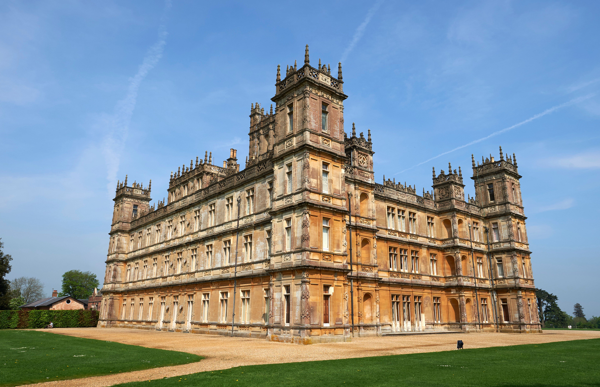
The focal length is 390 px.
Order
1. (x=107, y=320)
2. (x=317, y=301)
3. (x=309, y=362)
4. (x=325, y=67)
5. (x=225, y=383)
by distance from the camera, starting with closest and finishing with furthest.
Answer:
(x=225, y=383)
(x=309, y=362)
(x=317, y=301)
(x=325, y=67)
(x=107, y=320)

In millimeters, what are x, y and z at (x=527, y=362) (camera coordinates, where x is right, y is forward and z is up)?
(8609, 14702, -6399)

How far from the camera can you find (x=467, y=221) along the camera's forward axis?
1658 inches

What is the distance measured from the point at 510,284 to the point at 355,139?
2426 centimetres

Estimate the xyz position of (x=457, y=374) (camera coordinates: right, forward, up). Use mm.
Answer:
(4761, 11783, -5493)

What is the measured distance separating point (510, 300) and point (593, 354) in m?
26.1

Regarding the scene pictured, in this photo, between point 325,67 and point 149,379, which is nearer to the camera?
point 149,379

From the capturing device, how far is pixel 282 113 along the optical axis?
94.1 ft

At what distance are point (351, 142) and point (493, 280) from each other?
78.8 ft

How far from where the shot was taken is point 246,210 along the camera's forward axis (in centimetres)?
3214

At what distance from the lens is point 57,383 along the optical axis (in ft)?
36.2

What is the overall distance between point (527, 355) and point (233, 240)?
882 inches

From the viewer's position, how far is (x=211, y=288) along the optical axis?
34.1 m

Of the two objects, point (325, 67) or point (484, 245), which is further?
point (484, 245)

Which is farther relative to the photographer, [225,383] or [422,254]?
[422,254]

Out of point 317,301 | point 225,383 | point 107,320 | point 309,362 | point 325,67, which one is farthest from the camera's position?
point 107,320

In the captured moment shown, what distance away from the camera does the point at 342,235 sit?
2645 centimetres

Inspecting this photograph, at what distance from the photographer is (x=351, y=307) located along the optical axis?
96.7 feet

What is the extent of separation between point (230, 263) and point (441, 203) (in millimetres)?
23547

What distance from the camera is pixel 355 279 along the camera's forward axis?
30.5m

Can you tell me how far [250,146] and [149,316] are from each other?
71.3ft

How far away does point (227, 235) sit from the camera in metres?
33.5

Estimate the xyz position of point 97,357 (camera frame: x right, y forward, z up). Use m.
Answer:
(-8.39, 16.18, -6.81)
